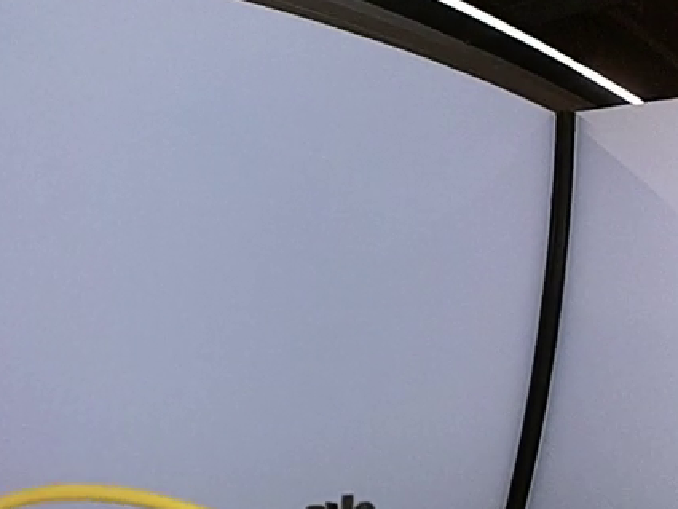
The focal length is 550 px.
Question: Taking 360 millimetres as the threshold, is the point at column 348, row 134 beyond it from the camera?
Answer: yes

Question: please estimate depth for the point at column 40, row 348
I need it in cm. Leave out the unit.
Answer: 56.4

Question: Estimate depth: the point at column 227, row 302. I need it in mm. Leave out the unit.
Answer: 684

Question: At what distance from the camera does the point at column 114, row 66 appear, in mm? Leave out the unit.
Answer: 586

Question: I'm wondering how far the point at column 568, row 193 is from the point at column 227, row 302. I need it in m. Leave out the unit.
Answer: 0.680

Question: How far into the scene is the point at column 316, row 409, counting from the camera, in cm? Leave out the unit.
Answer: 76.1

